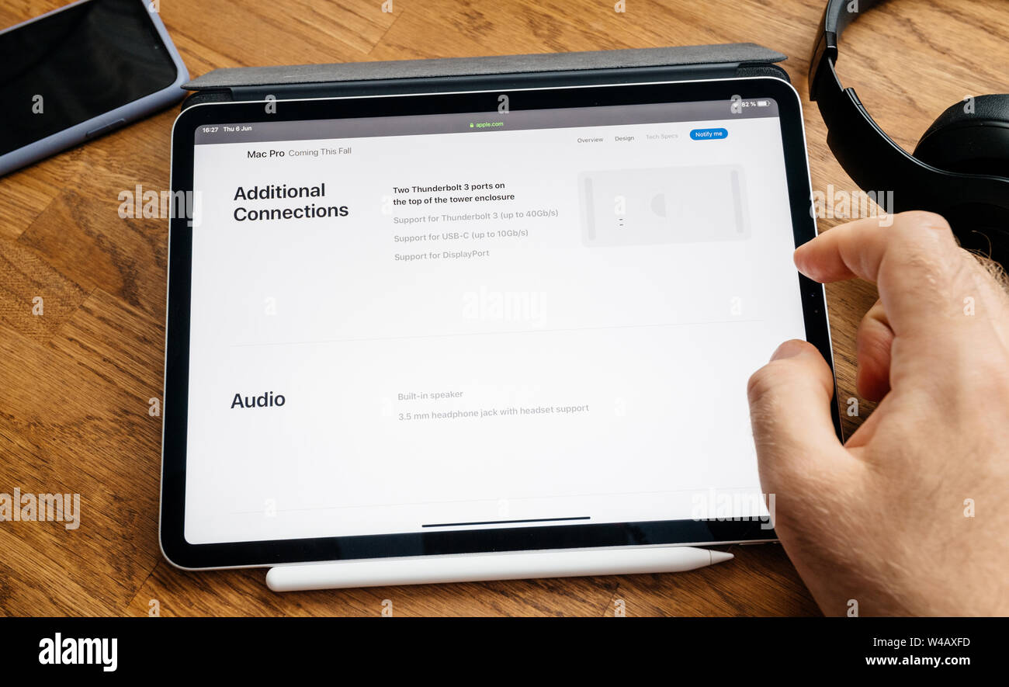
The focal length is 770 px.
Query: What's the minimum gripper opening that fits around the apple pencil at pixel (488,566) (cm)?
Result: 0.9 cm.
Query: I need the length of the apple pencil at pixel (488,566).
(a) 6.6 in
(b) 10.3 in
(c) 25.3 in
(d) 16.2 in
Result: (a) 6.6 in
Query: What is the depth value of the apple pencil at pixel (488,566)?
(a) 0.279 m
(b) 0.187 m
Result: (a) 0.279 m
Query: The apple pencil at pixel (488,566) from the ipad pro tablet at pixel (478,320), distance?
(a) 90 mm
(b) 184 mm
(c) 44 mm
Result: (a) 90 mm
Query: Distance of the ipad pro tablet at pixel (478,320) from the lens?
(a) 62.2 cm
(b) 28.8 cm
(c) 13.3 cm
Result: (b) 28.8 cm
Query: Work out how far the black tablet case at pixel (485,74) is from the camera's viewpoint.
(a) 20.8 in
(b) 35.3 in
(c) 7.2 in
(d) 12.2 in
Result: (d) 12.2 in
